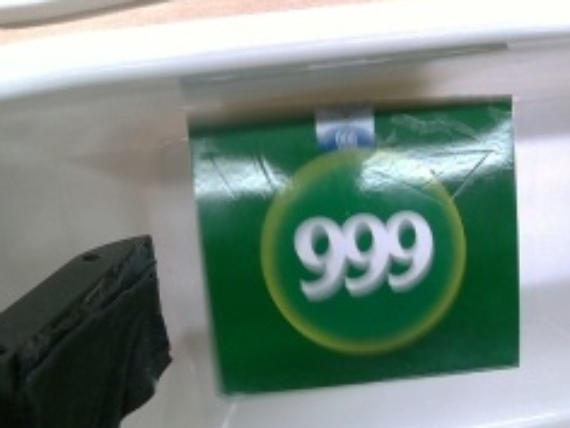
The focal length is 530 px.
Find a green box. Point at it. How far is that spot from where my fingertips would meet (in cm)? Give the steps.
Where the fingertips would meet: at (397, 284), depth ~ 11.4 cm
Green box: at (358, 233), depth ~ 13.4 cm
Ahead = object depth - fingertip depth = 13.4 - 11.4 = 2.0 cm
Right of the fingertips ~ -0.8 cm
Down from the fingertips ~ -1.2 cm
Total distance = sqrt(ahead**2 + right**2 + down**2) = sqrt(2.0**2 + (-0.8)**2 + (-1.2)**2) = 2.5 cm
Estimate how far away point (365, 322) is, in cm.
13.9
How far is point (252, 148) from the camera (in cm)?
12.8
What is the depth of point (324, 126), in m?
0.13
